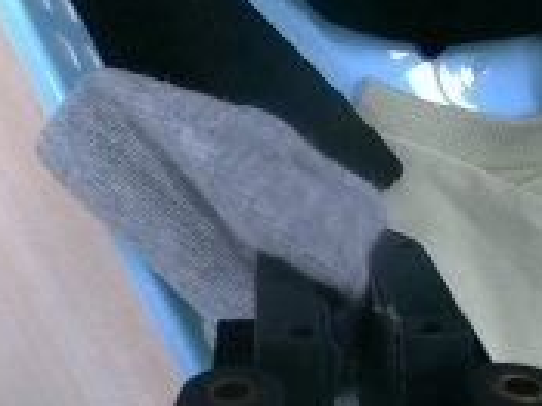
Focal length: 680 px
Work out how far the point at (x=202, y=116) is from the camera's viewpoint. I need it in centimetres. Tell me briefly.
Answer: 10cm.
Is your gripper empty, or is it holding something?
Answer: My gripper is holding a piece of grey knitted fabric.
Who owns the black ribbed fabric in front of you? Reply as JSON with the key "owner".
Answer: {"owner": "can't tell from the photo"}
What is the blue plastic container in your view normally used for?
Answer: It is normally used for holding or carrying things such as laundry.
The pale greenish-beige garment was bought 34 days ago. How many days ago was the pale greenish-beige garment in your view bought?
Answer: It was bought 34 days ago.
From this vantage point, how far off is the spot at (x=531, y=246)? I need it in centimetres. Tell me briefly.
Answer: It's 20cm away.
